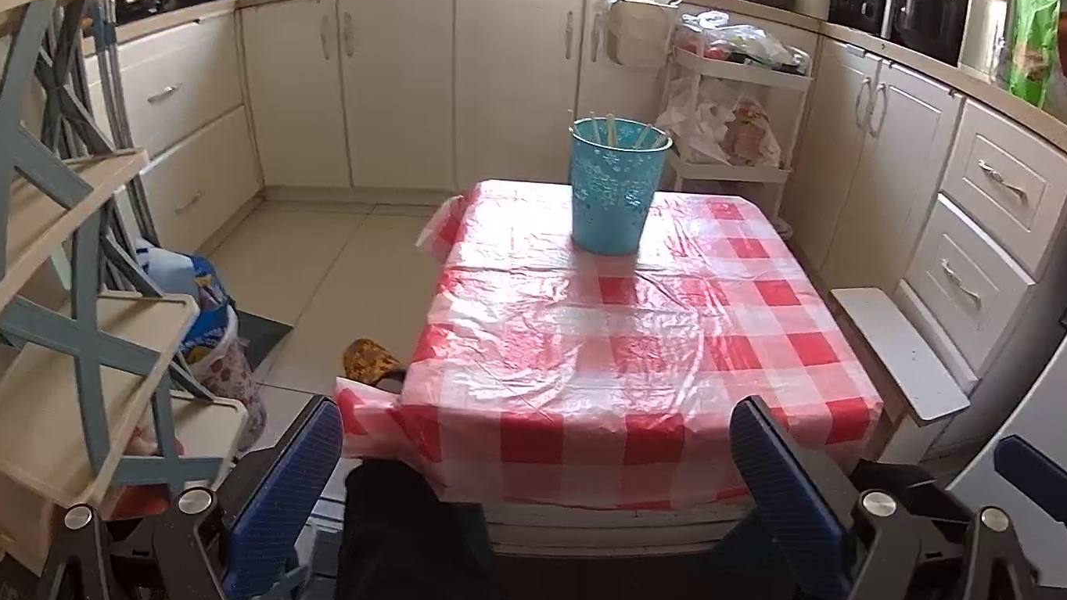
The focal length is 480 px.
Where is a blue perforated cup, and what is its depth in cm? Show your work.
Position in the image: (612, 181)
Opposite edges: (571, 185), (656, 188)
Span in pixels = √((656 − 571)² + (188 − 185)²) = 85 px
Physical span ≈ 11.1 cm
Depth = focal length × physical span ÷ span in pixels = 480 × 11.1 ÷ 85 = 62.7 cm
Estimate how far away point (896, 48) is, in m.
0.828
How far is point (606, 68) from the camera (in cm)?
132.4
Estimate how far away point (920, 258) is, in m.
0.813
